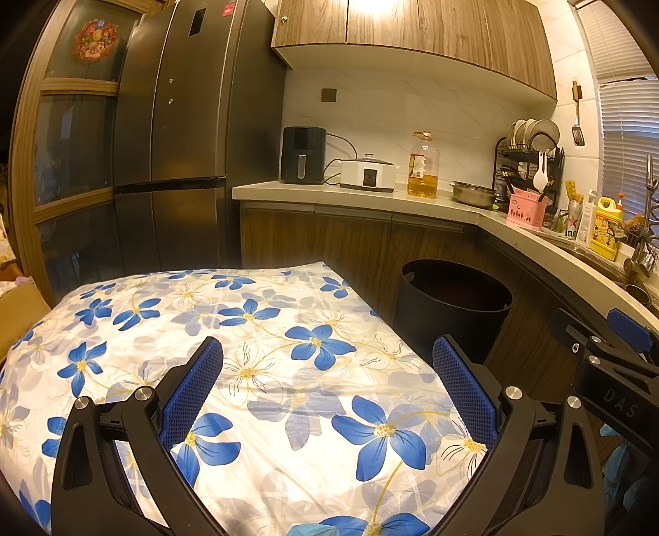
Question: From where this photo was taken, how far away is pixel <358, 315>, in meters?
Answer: Maybe 0.460 meters.

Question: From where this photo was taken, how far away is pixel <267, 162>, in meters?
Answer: Maybe 1.256 meters.

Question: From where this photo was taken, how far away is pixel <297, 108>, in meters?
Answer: Maybe 1.296 meters.

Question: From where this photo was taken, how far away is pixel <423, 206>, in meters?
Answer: Maybe 0.877 meters.

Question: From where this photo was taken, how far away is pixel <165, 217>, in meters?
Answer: Maybe 0.916 meters.

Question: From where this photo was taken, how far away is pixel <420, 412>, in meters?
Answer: Maybe 0.246 meters.

